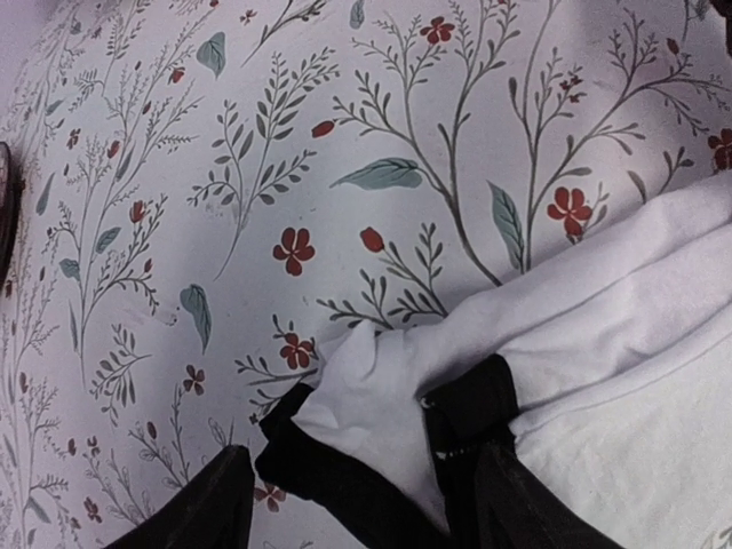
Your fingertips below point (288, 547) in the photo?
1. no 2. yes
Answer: 1
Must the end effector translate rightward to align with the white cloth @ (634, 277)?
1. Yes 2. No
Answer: 1
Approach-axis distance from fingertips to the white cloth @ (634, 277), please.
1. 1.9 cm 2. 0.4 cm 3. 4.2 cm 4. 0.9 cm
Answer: 1
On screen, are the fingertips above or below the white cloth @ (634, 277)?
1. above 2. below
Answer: 2
